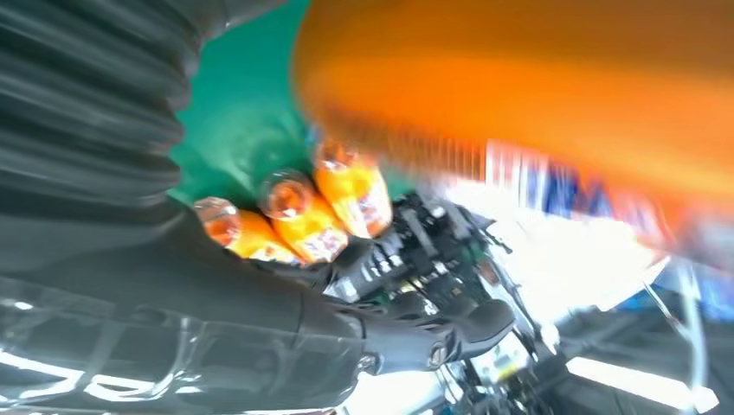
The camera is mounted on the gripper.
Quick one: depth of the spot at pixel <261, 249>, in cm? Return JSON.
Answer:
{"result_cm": 47.8}
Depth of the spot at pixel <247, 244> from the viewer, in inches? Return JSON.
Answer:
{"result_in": 17.6}
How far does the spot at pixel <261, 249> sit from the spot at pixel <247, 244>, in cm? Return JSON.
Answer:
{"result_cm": 3.3}
